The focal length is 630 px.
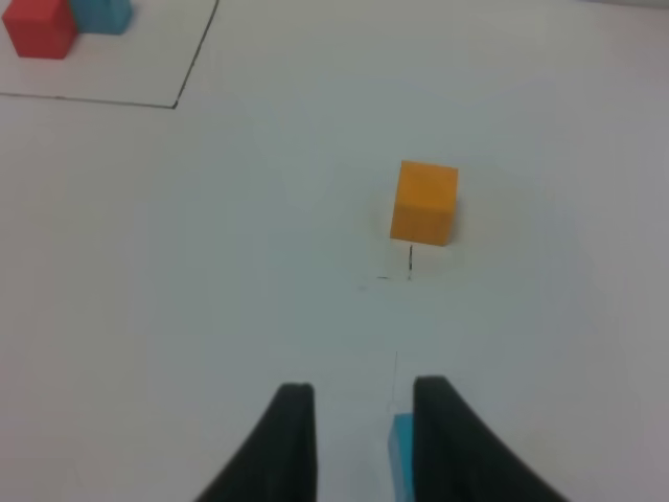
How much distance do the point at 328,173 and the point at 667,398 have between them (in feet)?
0.902

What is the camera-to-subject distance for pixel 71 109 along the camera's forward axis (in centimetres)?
53.3

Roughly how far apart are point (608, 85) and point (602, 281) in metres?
0.221

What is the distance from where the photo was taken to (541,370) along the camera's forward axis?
38.9cm

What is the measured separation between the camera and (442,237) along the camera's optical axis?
1.444 ft

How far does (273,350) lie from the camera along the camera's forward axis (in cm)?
39.4

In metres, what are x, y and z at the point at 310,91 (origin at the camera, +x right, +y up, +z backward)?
(-0.018, 0.143, -0.551)

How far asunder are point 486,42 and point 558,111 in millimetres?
110

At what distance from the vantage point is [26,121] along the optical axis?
52.3cm

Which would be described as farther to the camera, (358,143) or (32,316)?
(358,143)

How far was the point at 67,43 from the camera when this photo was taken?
56.0 centimetres

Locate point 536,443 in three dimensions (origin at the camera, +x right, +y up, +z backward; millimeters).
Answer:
(116, -107, -360)

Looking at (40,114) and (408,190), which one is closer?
(408,190)

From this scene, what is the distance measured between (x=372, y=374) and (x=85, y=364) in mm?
175

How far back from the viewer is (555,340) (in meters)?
0.402

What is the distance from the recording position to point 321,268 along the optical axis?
434 mm

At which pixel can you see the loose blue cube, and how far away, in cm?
(399, 455), 33.2 cm

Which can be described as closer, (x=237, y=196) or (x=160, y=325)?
(x=160, y=325)
